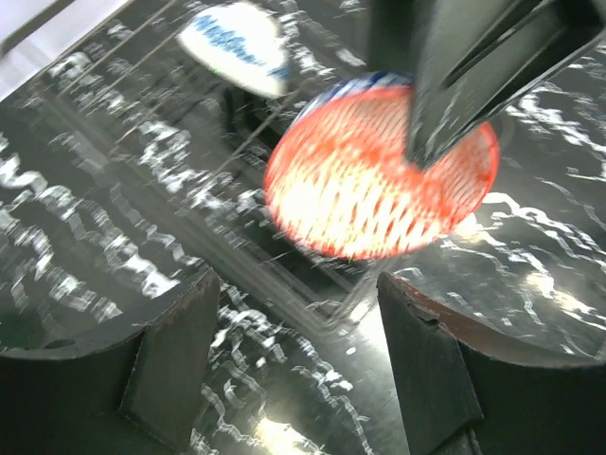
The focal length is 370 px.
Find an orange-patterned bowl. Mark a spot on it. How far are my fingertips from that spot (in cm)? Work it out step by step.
Where the fingertips would meet: at (299, 279), depth ≈ 14.9 cm
Orange-patterned bowl: at (344, 196), depth ≈ 17.7 cm
Ahead = object depth − fingertip depth = 17.7 − 14.9 = 2.8 cm
Right of the fingertips ≈ 2.1 cm
Down from the fingertips ≈ -3.6 cm
Distance = √(ahead² + right² + down²) = √(2.8² + 2.1² + (-3.6)²) = 5.0 cm
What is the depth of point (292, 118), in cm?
44.2
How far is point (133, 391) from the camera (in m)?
0.074
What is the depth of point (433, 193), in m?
0.181
